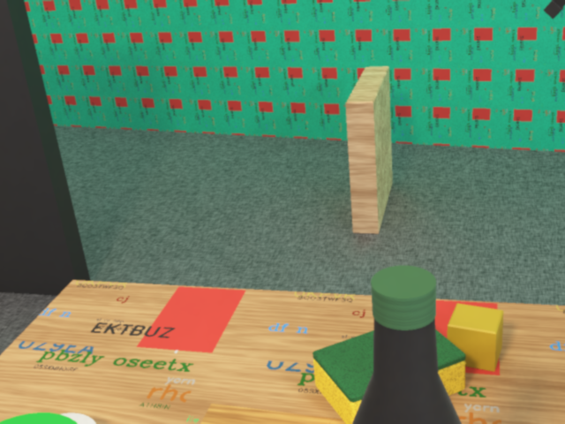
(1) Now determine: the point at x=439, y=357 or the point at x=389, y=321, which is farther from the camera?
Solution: the point at x=439, y=357
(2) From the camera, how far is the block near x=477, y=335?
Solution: 618 mm
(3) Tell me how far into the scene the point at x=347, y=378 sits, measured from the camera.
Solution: 579 mm
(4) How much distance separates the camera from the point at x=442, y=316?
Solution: 711 mm
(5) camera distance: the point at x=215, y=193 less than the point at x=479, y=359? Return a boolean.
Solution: false
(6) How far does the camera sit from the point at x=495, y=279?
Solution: 2023 mm
